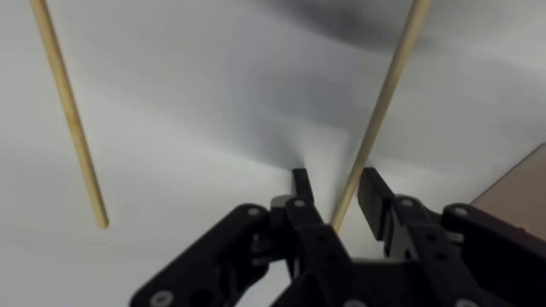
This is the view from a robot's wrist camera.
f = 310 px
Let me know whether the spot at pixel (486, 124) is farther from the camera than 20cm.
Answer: No.
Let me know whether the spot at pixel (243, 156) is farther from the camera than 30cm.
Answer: No.
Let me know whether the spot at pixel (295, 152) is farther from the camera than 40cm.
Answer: No.
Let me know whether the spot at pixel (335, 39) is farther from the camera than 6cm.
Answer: Yes.
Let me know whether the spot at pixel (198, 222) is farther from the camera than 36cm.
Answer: No.
